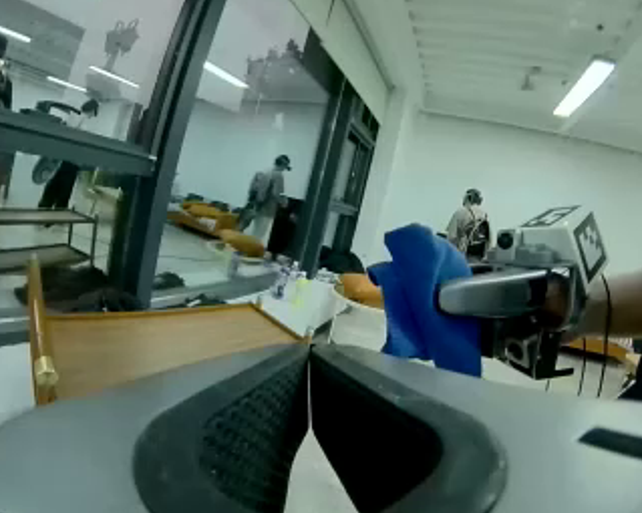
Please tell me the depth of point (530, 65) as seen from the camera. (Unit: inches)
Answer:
Roughly 89.2 in from the viewpoint.
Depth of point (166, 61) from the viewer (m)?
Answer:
Close to 0.930 m.
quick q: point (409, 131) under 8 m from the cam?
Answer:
Yes
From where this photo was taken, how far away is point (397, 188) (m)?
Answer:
3.814 m from the camera.
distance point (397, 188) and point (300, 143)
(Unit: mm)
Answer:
Approximately 1940 mm.
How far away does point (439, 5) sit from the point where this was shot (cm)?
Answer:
I'd estimate 186.8 cm.
